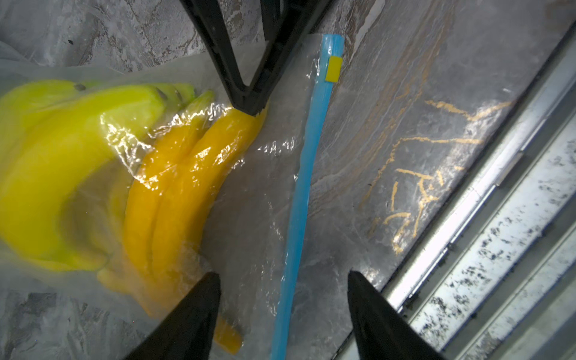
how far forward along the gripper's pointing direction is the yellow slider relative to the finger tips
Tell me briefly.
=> 0.093 m along the approach axis.
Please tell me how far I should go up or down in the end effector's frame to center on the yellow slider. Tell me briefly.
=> Roughly 0.084 m up.
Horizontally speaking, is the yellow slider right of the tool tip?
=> yep
